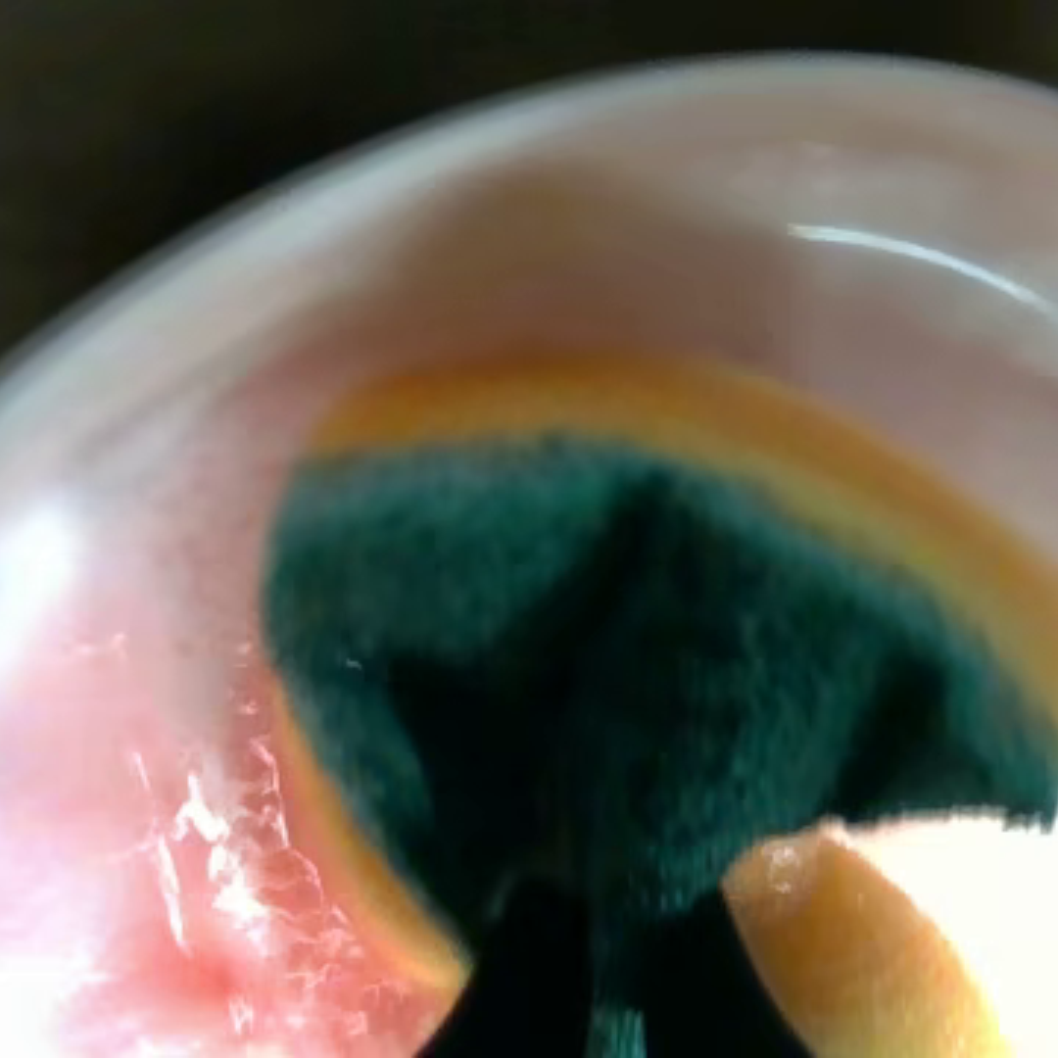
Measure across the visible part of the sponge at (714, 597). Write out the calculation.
Actual size ≈ 7.3 cm
Opposite edges: (374, 846), (901, 461)
Size in pixels = √((901 - 374)² + (846 - 461)²) = 653 px
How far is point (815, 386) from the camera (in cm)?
10.7
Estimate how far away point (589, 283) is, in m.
0.095
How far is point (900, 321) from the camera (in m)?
0.108
